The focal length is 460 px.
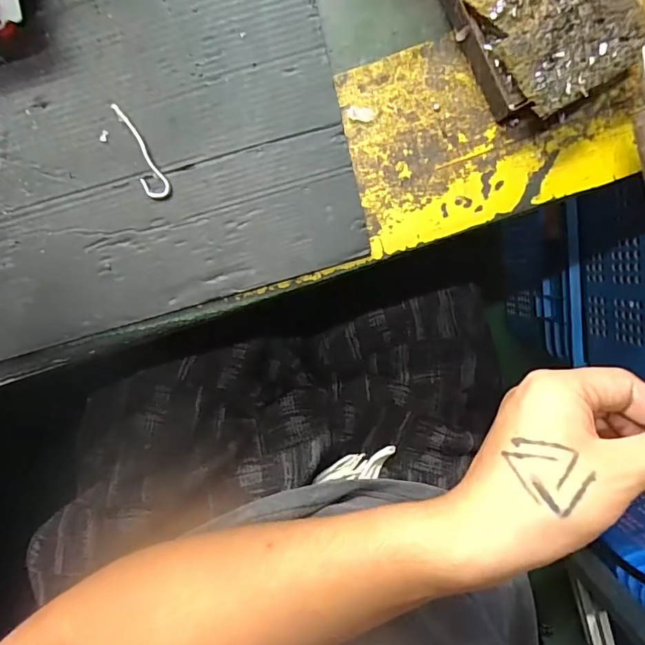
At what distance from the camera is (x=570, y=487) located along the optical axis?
204mm

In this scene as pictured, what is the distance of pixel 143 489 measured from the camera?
1.031ft

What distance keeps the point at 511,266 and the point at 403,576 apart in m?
0.788

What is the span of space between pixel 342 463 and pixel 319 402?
51mm

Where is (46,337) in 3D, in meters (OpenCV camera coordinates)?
(-0.138, 0.007, 0.231)

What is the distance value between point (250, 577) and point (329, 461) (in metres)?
0.137

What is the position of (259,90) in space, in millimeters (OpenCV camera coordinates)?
(-30, -110, 217)

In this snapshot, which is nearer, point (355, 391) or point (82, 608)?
point (82, 608)

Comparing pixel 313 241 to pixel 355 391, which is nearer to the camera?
pixel 313 241

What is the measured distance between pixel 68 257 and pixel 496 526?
0.238m

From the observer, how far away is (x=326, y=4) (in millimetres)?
219

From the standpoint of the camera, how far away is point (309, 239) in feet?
0.731

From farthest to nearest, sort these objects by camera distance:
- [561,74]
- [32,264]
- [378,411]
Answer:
[378,411] → [32,264] → [561,74]

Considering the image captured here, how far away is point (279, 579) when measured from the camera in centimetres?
22.4

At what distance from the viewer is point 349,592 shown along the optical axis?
21.6 cm

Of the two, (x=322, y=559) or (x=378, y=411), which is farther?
(x=378, y=411)

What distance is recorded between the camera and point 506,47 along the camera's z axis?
0.204 m

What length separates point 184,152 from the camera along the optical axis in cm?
22.1

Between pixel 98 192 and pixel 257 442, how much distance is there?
0.671 feet

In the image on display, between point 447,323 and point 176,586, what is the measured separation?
29.0 cm

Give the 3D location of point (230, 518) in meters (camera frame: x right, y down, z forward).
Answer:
(-0.063, 0.135, 0.317)

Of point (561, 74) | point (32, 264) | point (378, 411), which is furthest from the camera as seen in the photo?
point (378, 411)

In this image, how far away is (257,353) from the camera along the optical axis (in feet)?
1.167
